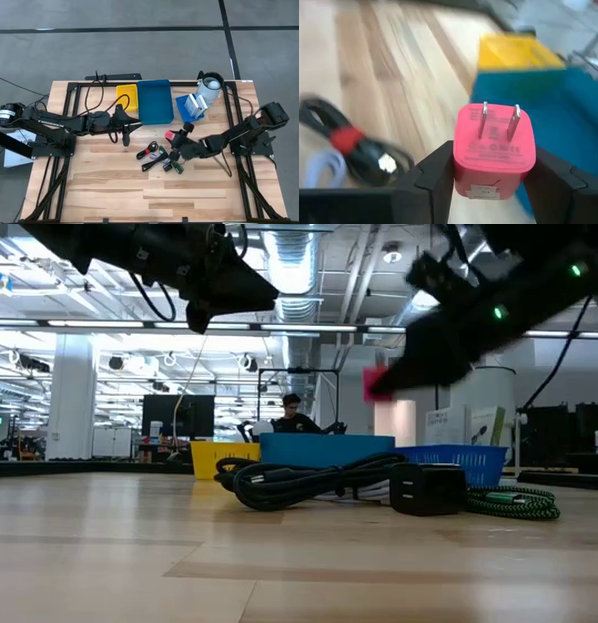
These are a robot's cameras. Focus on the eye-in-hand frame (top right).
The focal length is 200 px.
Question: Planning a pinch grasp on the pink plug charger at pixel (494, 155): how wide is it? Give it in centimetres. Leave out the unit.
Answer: 3

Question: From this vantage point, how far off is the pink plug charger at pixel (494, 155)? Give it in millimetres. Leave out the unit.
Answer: 81

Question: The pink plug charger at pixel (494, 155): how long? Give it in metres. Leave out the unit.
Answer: 0.05

